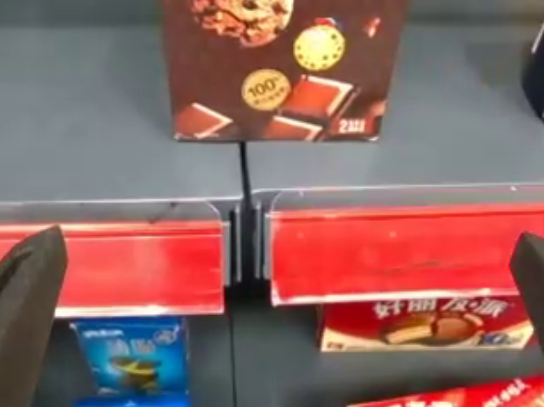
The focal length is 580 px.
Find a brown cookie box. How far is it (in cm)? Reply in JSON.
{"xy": [221, 47], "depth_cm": 20.9}
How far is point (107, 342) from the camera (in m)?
0.52
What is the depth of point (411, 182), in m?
0.23
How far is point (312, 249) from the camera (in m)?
0.22
